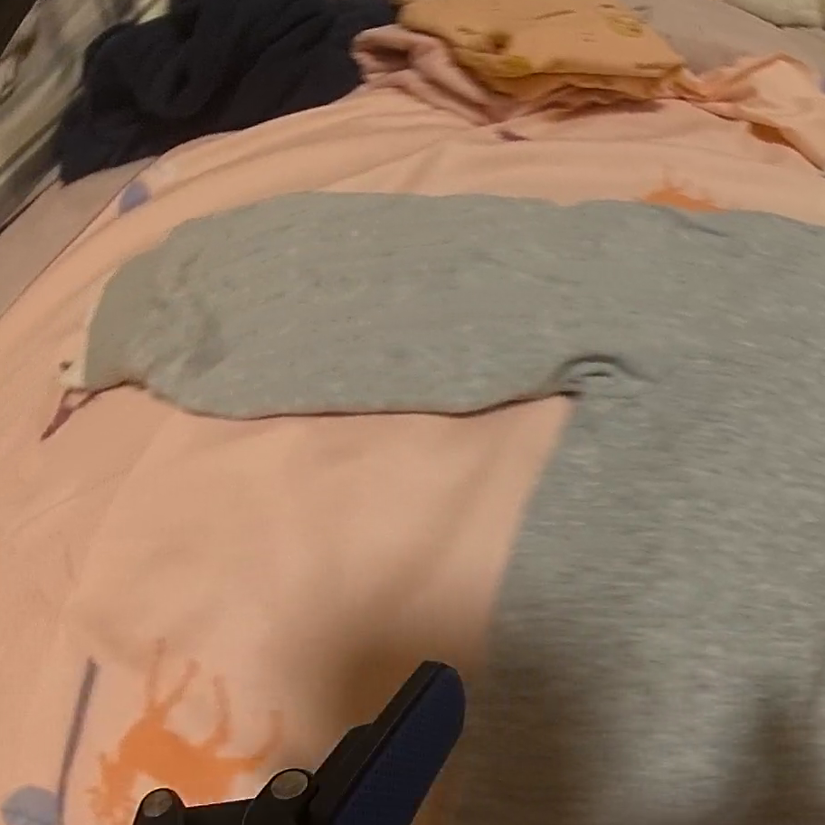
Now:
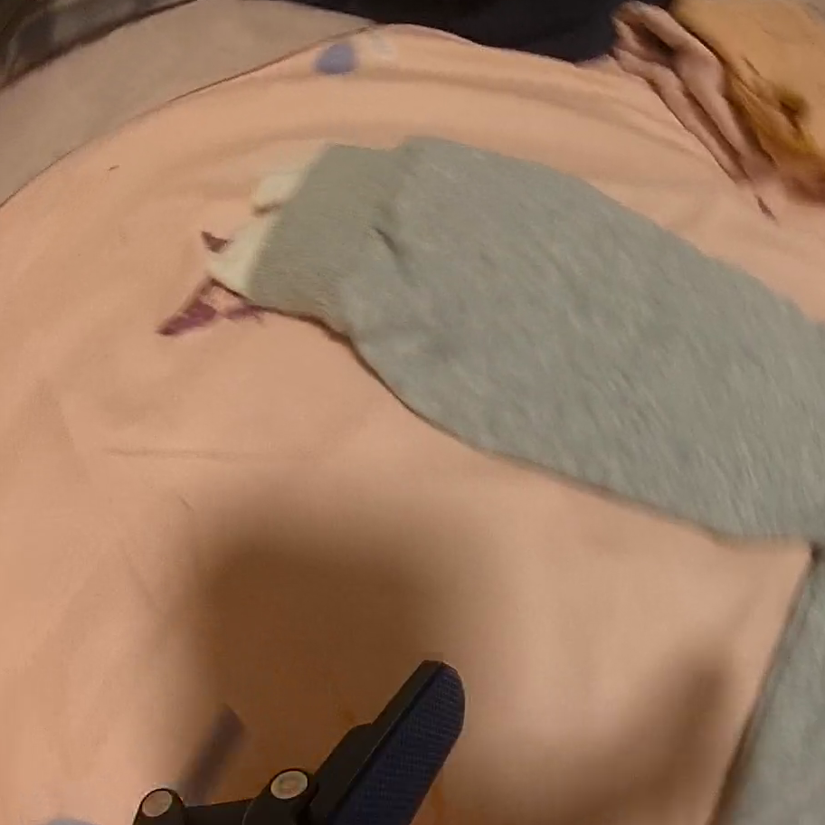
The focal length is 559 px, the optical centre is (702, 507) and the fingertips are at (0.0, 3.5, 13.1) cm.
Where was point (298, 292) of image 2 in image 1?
[109, 368]
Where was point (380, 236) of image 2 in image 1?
[153, 304]
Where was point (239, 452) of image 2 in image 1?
[84, 490]
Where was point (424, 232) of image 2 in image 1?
[177, 286]
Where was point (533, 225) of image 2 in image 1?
[268, 243]
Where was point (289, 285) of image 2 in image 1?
[103, 367]
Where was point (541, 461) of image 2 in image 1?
[279, 409]
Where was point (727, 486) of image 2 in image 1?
[448, 367]
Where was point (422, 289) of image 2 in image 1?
[179, 324]
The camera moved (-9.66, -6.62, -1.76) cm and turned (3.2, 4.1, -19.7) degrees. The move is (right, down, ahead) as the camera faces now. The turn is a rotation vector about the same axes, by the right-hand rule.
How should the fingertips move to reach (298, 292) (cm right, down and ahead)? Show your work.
In image 1: (109, 368)
Lens distortion: too large to triangulate
Depth by eye ≈ 13.1 cm
Right of the camera ≈ -12.6 cm
Down from the camera ≈ -6.7 cm
From the fingertips = (right, down, depth) - fingertips = (-12.6, -6.7, 13.1) - (0.0, 3.5, 13.1) = (-12.6, -10.2, 0.0) cm
If I closed now, would that point be between the fingertips? no
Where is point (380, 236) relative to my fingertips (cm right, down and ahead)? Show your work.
In image 1: (153, 304)
Lens distortion: too large to triangulate
Depth by eye ≈ 14.4 cm
Right of the camera ≈ -10.5 cm
Down from the camera ≈ -8.8 cm
From the fingertips = (right, down, depth) - fingertips = (-10.5, -8.8, 14.4) - (0.0, 3.5, 13.1) = (-10.5, -12.3, 1.3) cm
If I closed now, would that point be between the fingertips? no
